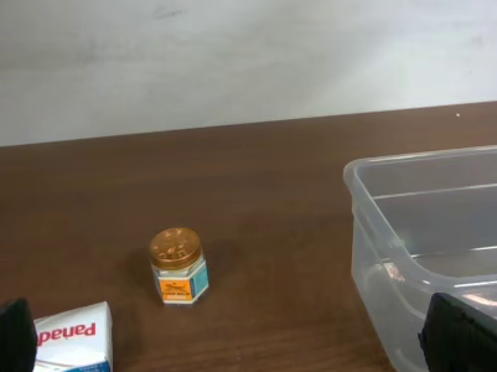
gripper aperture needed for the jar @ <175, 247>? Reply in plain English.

Side to side, the width of the jar @ <175, 247> is about 38 mm.

